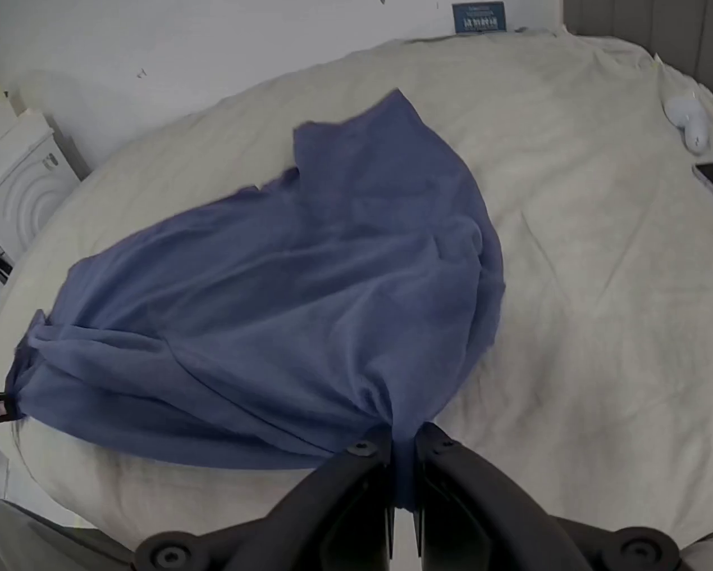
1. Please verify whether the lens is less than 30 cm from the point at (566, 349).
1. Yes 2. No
1
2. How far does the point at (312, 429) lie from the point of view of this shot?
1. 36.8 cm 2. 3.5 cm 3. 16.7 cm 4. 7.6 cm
3
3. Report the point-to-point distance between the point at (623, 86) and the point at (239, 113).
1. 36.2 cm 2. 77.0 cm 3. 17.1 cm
2
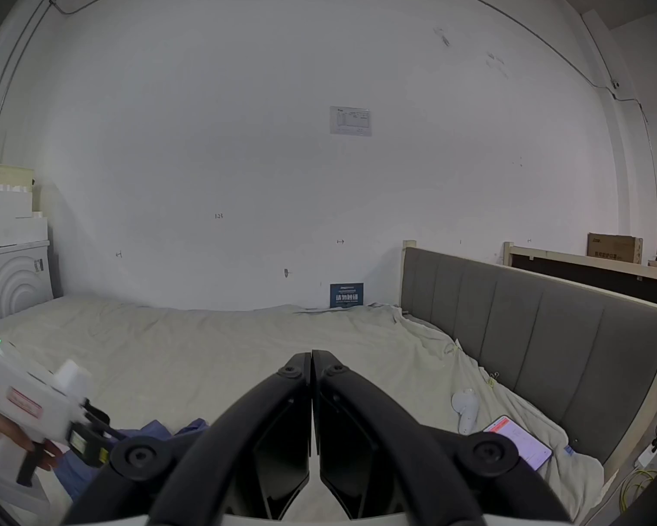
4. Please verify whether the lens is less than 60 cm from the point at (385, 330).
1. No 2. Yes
1
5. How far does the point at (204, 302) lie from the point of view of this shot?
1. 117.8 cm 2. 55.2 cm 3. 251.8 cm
1
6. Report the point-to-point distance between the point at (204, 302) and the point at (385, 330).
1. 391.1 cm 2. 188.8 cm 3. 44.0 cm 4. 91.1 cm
4
